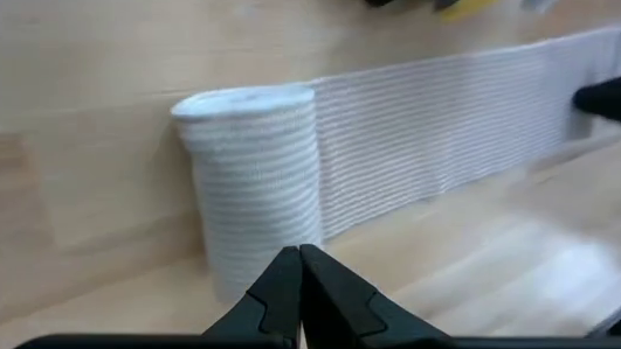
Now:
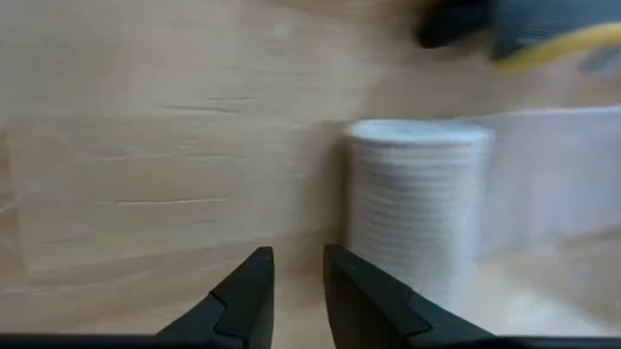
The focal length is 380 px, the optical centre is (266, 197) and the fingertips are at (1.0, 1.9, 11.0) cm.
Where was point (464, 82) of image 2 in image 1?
[417, 32]
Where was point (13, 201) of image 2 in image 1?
[36, 190]
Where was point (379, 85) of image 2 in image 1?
[337, 47]
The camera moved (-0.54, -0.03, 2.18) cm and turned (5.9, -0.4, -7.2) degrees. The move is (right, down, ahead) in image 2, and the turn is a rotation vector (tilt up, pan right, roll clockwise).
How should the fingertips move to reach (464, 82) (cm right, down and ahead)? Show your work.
Match in image 1: (417, 32)
Lens distortion: small
With the camera's turn undone = (417, 32) rotated by (-5.9, 0.4, 7.2) degrees = (431, 96)
Disparity in x = 431 - 464 = -33 px
Pixels from centre = 431 - 266 = 165 px
Depth = (focal length * move right - pixels from centre * move ahead) / disparity = (380 * (-0.54) - 165 * 2.18) / (-33) = (-205.2 - 359.7) / (-33) = -564.9 / (-33) = 17.1 cm
Right of the camera = (x - centre x) * depth / focal length = (464 - 266) * 17.1 / 380 = 8.9 cm
Down from the camera = (y - centre y) * depth / focal length = (82 - 197) * 17.1 / 380 = -5.2 cm
From the fingertips = (right, down, depth) - fingertips = (8.9, -5.2, 17.1) - (1.0, 1.9, 11.0) = (7.9, -7.1, 6.1) cm
Between the fingers? no
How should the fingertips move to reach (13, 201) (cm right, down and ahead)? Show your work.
Match in image 1: (36, 190)
Lens distortion: small
With the camera's turn undone = (36, 190) rotated by (-5.9, 0.4, 7.2) degrees = (40, 201)
Disparity in x = 40 - 13 = 27 px
Pixels from centre = 40 - 266 = -226 px
Depth = (focal length * move right - pixels from centre * move ahead) / disparity = (380 * (-0.54) - (-226) * 2.18) / 27 = (-205.2 - (-492.68)) / 27 = 287.48 / 27 = 10.6 cm
Right of the camera = (x - centre x) * depth / focal length = (13 - 266) * 10.6 / 380 = -7.1 cm
Down from the camera = (y - centre y) * depth / focal length = (201 - 197) * 10.6 / 380 = 0.1 cm
From the fingertips = (right, down, depth) - fingertips = (-7.1, 0.1, 10.6) - (1.0, 1.9, 11.0) = (-8.1, -1.8, -0.4) cm
Between the fingers? no
